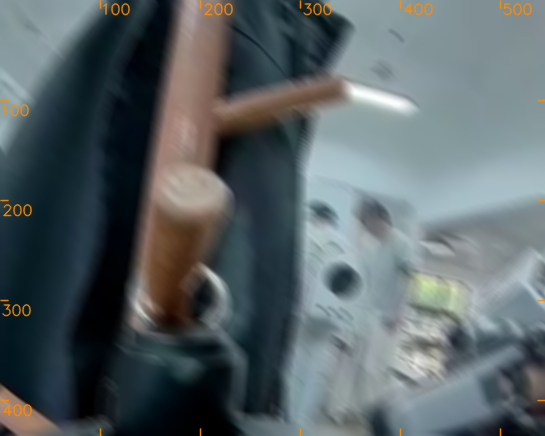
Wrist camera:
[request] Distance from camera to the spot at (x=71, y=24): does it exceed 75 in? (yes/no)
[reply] Yes.
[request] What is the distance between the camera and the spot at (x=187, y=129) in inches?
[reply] Around 5.7 in.
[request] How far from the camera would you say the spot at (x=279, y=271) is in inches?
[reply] Around 7.3 in.
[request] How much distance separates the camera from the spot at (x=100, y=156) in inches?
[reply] Around 6.3 in.
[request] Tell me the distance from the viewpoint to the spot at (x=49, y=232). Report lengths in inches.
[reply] Around 6.0 in.
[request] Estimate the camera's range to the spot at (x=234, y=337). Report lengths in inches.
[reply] Around 5.9 in.
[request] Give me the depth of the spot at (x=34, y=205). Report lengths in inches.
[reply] Around 5.9 in.
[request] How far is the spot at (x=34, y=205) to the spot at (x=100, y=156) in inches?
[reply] Around 2.3 in.
